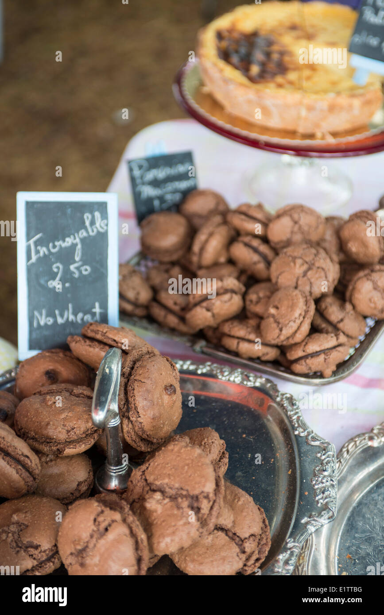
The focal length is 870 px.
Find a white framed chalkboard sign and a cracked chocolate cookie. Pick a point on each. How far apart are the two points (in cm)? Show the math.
White framed chalkboard sign: pixel (64, 266), depth ≈ 59.1 cm
Cracked chocolate cookie: pixel (175, 497), depth ≈ 46.0 cm
Difference in the image plane ≈ 15.1 cm
Depth difference = 59.1 − 46.0 = 13.1 cm
Total distance = √(difference in the image plane² + depth difference²) = √(15.1² + 13.1²) = 20.0 cm
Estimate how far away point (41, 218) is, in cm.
58.0
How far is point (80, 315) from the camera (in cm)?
60.0
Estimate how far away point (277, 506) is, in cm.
51.5
